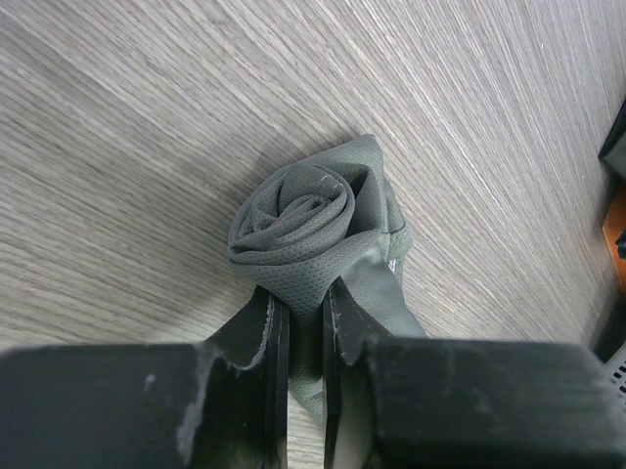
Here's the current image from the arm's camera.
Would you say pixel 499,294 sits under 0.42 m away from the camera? yes
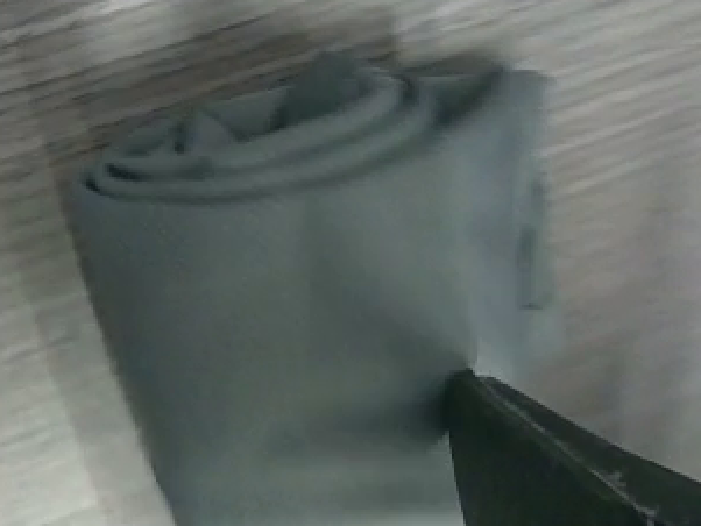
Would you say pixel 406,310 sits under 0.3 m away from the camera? yes
